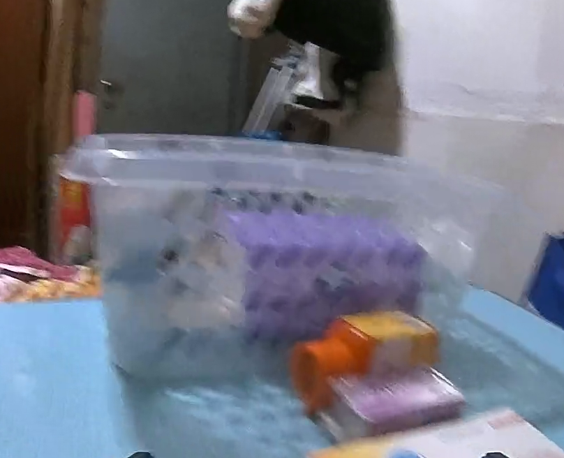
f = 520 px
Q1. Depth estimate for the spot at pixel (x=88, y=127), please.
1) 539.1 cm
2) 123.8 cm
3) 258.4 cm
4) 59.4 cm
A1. 3)

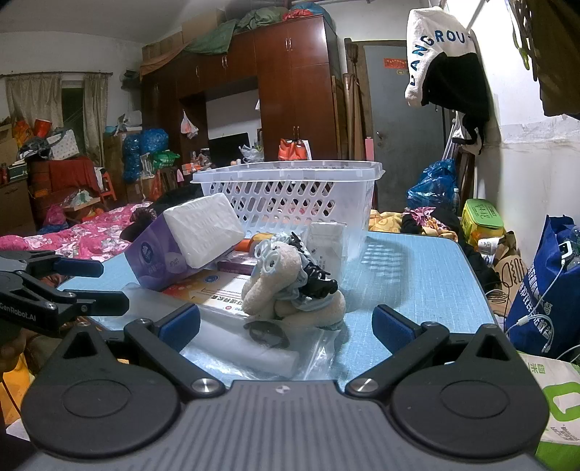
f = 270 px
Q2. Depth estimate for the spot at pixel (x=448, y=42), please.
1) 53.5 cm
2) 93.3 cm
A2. 2)

